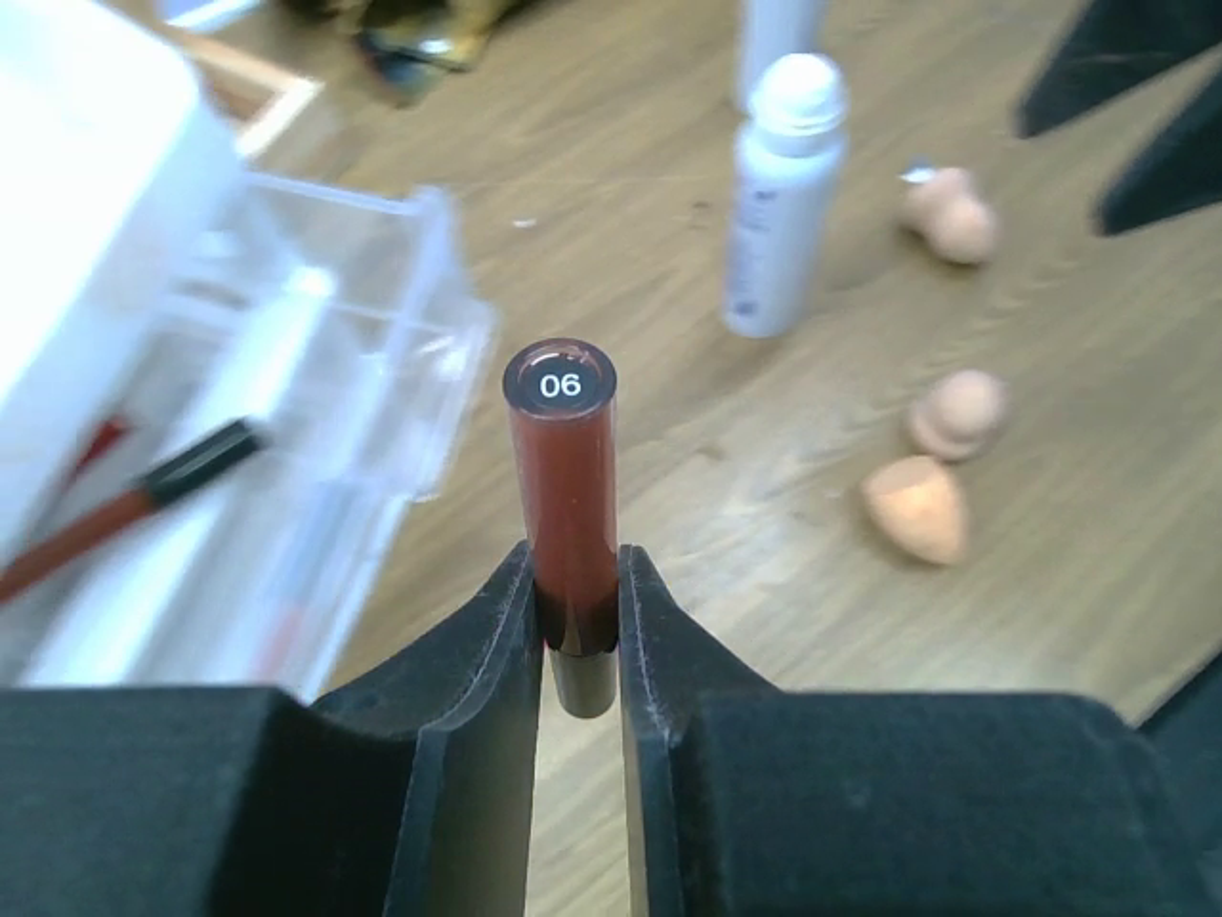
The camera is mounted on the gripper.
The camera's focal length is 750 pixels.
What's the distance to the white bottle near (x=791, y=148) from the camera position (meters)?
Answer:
0.296 meters, roughly.
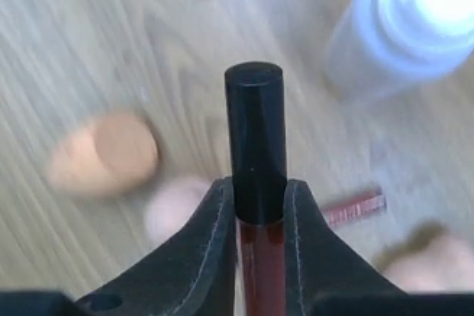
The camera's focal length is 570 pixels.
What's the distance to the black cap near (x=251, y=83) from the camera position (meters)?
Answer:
0.126 meters, roughly.
